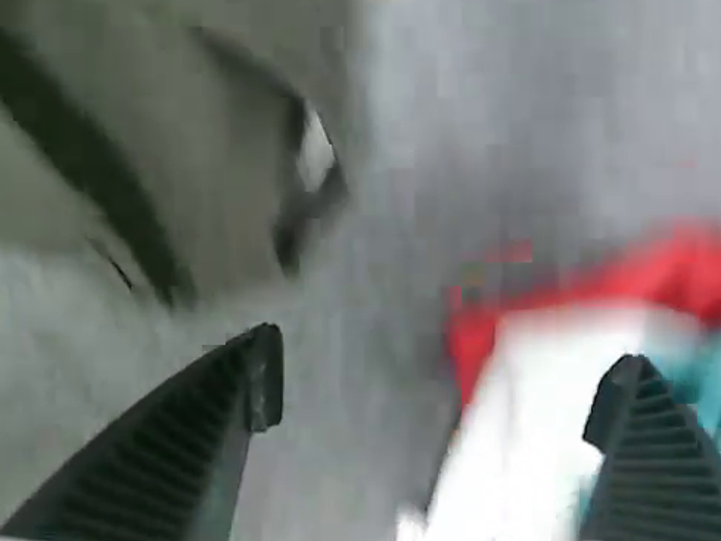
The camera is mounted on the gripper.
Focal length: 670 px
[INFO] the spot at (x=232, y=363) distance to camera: 12 centimeters
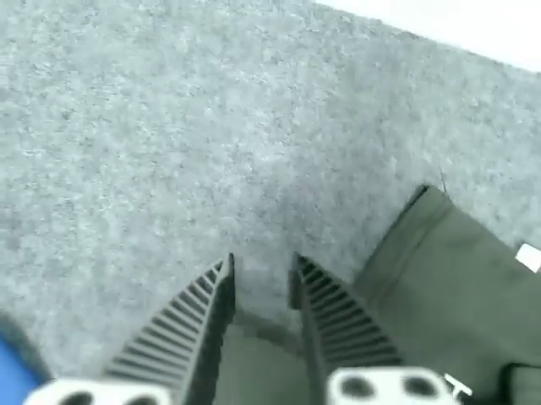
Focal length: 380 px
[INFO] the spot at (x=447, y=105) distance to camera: 20 centimeters
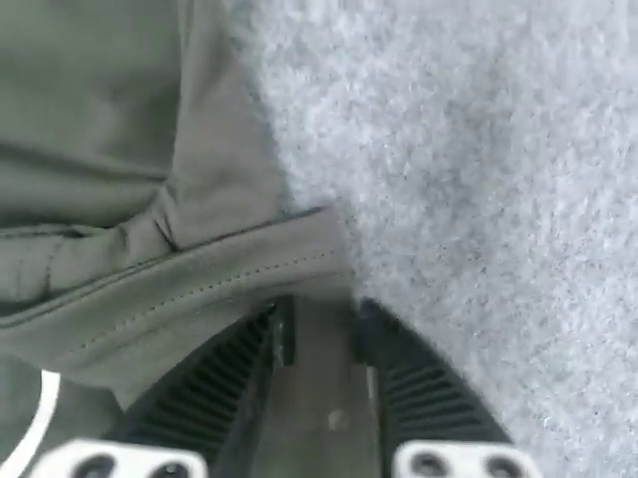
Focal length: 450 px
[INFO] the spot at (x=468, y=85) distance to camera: 14 centimeters
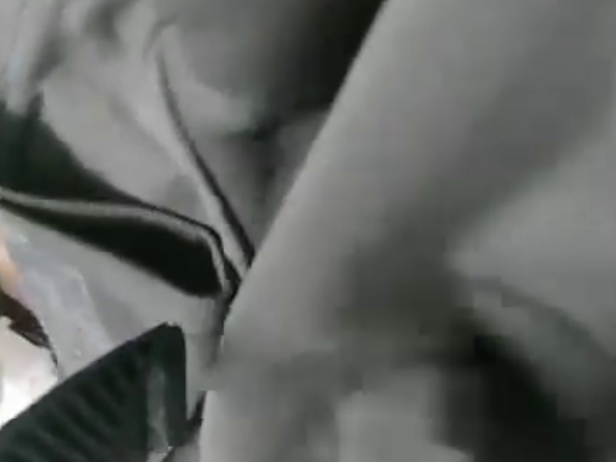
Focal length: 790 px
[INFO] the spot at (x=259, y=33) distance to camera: 11 centimeters
